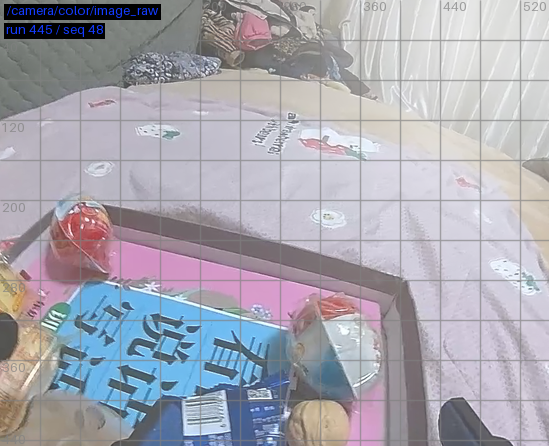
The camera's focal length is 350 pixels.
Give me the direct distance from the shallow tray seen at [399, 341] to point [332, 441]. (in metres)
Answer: 0.103 metres
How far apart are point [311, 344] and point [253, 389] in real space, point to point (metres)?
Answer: 0.039 metres
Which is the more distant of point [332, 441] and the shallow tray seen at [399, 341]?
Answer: the shallow tray seen at [399, 341]
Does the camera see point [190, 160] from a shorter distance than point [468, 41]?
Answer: yes
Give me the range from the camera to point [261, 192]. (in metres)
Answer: 0.376 metres
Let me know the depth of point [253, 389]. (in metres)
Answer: 0.160 metres
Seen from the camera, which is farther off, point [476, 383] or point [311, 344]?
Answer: point [476, 383]
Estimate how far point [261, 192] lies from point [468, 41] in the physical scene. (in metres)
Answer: 2.336 metres
